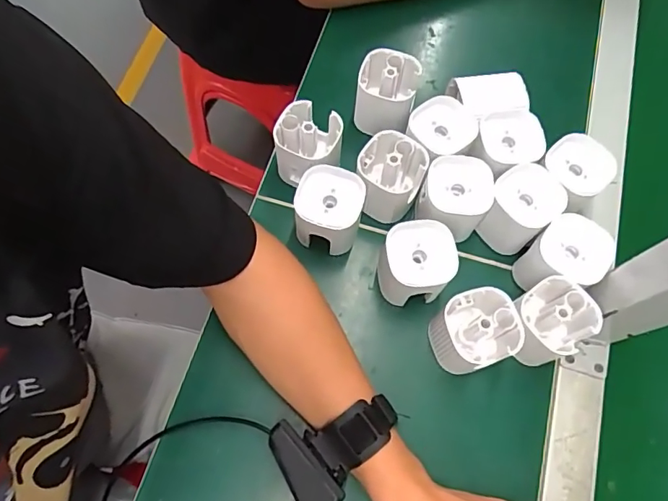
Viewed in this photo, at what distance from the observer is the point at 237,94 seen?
0.948m

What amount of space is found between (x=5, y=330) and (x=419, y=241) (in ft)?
0.926

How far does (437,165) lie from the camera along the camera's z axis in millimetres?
420

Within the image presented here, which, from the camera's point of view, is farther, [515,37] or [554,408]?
[515,37]

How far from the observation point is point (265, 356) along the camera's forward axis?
1.219ft

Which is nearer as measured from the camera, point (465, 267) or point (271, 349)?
point (271, 349)

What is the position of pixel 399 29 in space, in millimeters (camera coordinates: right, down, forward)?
(75, -254, 563)

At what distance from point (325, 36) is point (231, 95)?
0.440m

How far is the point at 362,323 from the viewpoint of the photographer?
1.412ft

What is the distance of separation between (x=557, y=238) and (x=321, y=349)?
0.212 meters

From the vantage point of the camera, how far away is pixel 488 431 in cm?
39.2

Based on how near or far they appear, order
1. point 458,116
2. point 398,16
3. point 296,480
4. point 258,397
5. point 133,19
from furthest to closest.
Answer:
1. point 133,19
2. point 398,16
3. point 458,116
4. point 258,397
5. point 296,480

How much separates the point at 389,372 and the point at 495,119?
0.786ft

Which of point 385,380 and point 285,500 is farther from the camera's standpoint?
point 385,380

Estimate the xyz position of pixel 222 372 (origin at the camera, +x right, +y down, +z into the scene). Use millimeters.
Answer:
(-90, 99, 397)

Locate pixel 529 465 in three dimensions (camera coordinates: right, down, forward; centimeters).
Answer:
(14.9, 16.4, 37.6)

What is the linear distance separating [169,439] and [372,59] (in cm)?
37.9

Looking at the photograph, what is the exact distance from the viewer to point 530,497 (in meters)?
0.366

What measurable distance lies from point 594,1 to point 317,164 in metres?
0.429

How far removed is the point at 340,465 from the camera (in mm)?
352

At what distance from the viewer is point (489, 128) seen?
0.438m

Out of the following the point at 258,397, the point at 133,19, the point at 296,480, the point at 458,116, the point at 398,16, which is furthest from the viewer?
the point at 133,19

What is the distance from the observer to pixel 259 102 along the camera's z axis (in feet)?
3.067
